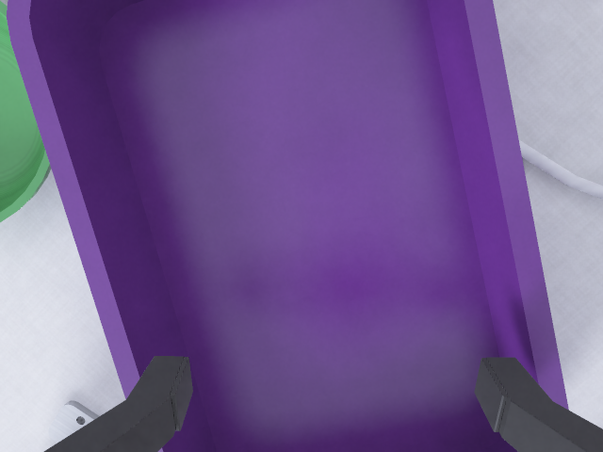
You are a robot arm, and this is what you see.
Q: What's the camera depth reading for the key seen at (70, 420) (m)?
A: 0.187m.
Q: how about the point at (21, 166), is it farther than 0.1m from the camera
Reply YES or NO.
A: YES.
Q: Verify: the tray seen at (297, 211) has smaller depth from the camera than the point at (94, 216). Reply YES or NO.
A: NO.
